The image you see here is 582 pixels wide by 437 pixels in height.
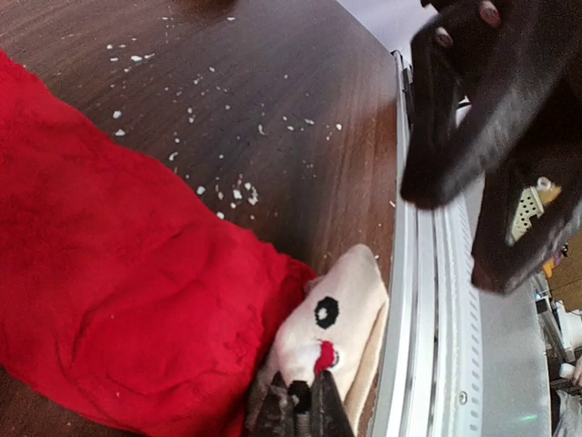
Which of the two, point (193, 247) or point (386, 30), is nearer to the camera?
point (193, 247)

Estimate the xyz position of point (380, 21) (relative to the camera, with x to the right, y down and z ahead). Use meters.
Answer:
(0.163, -0.413, 0.505)

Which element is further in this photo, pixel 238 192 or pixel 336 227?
pixel 336 227

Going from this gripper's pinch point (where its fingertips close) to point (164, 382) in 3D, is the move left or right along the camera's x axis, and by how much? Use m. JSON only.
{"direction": "left", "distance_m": 0.036}

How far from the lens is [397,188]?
0.233 meters

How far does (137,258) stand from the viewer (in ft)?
0.260

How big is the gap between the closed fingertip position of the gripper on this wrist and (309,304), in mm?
28

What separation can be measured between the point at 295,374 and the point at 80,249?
0.228 feet

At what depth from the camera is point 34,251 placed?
61 mm

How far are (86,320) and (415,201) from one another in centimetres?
8.6

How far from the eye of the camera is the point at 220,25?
0.572 feet

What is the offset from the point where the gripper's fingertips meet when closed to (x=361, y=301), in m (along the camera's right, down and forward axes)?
(0.020, -0.027, 0.006)

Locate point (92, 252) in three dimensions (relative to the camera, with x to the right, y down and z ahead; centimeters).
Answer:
(-5.7, 0.7, 7.1)

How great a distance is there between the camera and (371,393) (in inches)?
5.15

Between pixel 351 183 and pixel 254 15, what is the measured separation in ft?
0.543

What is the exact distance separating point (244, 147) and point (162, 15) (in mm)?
105

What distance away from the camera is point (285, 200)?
5.73 inches

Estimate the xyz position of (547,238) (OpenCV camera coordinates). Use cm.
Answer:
(7.0, 0.3, 6.7)

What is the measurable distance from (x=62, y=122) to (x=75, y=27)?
72mm

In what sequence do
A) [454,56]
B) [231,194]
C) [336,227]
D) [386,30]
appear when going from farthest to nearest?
[386,30]
[336,227]
[231,194]
[454,56]

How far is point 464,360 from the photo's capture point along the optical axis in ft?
0.634

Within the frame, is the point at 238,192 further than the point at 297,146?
No

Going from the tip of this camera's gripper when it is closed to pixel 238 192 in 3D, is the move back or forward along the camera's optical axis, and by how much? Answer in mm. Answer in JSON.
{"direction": "forward", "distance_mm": 36}

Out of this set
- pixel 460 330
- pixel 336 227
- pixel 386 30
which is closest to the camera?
pixel 336 227

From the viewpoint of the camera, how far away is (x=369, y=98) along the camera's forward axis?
0.282 m

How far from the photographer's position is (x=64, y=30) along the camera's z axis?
9.5 centimetres

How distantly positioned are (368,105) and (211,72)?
172 millimetres
